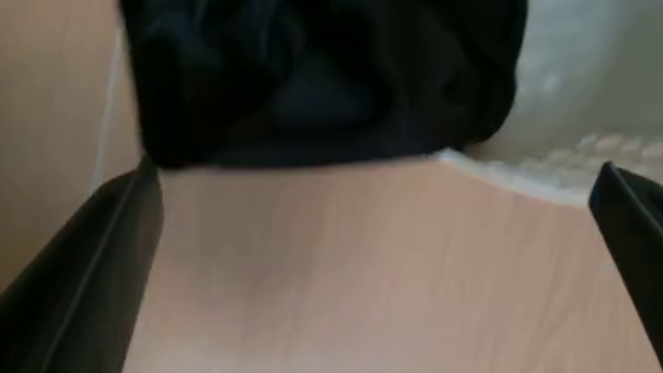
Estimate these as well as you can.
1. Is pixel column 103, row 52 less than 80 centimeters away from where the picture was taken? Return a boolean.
True
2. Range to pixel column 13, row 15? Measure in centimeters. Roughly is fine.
61 centimeters.
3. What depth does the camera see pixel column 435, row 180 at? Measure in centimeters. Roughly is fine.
62 centimeters.
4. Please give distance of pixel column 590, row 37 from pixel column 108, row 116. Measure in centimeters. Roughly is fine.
50 centimeters.
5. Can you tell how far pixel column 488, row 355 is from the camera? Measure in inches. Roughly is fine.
25 inches.
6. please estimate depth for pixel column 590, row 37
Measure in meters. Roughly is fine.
0.60 meters.
